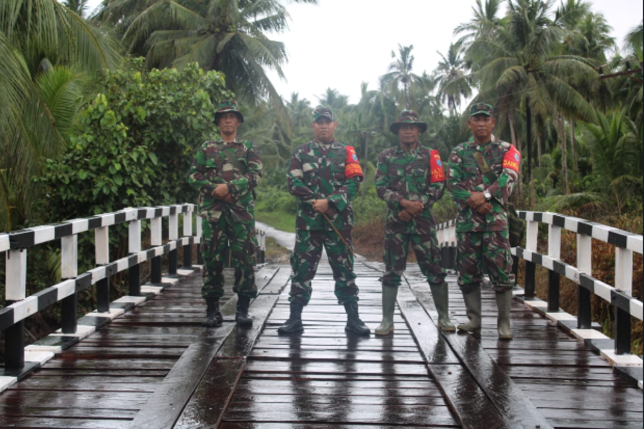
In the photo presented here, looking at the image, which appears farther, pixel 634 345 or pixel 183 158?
pixel 183 158

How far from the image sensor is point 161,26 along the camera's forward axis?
24859 mm

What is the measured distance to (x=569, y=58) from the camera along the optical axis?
32438mm

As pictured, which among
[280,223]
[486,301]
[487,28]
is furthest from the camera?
[280,223]

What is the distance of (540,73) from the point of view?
32.5 meters

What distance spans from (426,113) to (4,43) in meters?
47.2

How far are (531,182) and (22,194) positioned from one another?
61.2ft

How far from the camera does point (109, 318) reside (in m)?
6.03

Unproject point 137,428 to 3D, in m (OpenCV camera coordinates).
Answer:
(-0.86, 1.00, 3.35)

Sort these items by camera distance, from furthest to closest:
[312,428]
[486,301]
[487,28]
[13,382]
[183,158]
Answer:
[487,28]
[183,158]
[486,301]
[13,382]
[312,428]

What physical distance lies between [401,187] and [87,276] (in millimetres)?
2565

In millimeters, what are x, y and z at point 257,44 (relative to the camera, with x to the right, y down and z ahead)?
(-2148, -5658, 23703)

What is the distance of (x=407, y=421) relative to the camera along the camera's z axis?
3.54 metres

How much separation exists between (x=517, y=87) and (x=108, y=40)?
78.9ft

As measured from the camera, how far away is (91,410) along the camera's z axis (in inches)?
144

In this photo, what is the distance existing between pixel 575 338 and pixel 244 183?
2845mm

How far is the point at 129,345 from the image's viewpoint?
17.0ft

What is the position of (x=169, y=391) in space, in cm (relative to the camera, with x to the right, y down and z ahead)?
(-84, 97, 391)

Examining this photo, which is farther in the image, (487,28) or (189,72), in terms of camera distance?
(487,28)

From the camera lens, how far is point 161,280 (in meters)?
8.48

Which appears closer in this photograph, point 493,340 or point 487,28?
point 493,340

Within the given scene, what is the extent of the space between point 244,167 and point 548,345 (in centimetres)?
274

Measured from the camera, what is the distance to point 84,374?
437cm
